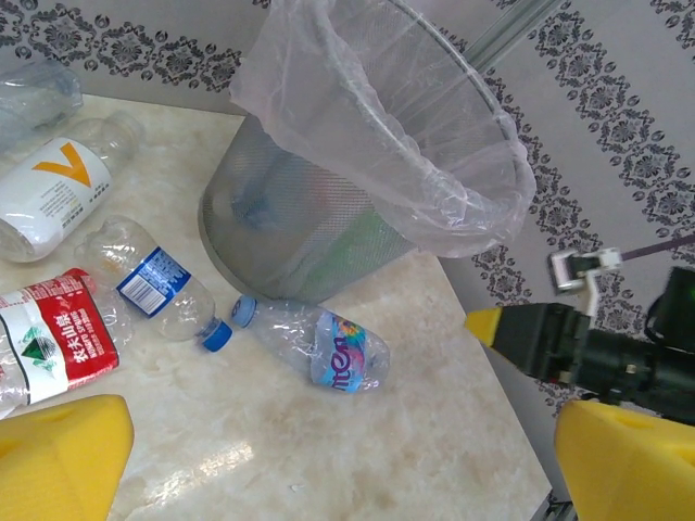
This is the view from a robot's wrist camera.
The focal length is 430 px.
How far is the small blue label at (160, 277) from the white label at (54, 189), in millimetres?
110 millimetres
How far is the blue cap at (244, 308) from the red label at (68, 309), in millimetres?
160 millimetres
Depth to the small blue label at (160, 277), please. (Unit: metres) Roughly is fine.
0.38 metres
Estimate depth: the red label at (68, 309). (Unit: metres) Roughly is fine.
0.33 metres
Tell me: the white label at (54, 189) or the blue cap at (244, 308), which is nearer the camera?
the white label
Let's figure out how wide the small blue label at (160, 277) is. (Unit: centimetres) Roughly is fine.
5 centimetres
